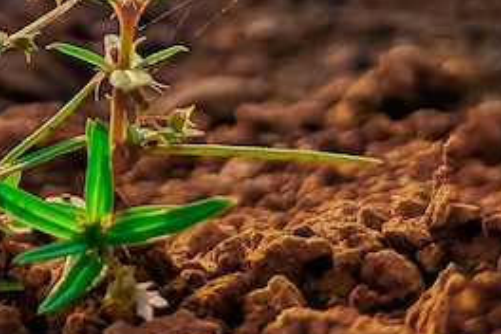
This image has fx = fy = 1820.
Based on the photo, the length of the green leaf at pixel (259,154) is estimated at 51mm.
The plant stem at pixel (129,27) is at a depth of 390mm.
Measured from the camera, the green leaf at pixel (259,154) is 386mm away.
